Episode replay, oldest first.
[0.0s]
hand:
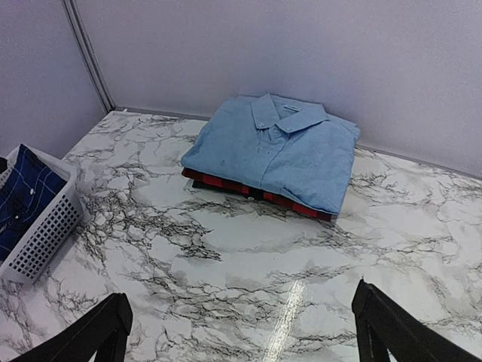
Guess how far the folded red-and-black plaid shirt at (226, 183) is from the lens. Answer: 42.9 cm.
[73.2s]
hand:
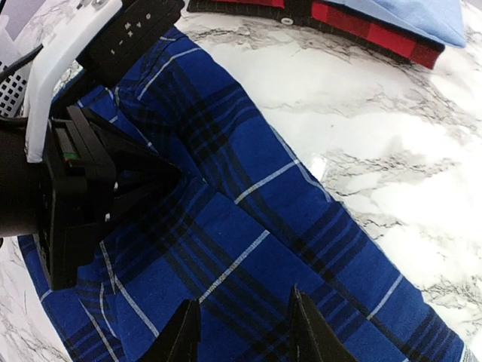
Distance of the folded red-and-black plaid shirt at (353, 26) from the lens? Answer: It's 17.0 cm away.
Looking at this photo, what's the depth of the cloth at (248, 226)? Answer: Its depth is about 15.0 cm.
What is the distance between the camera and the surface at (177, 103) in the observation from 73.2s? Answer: I'd estimate 18.9 cm.
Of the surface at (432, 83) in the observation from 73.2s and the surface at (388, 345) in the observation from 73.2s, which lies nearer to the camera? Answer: The surface at (388, 345) in the observation from 73.2s sits closer.
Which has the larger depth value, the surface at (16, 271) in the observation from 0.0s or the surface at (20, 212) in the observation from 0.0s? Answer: The surface at (20, 212) in the observation from 0.0s.
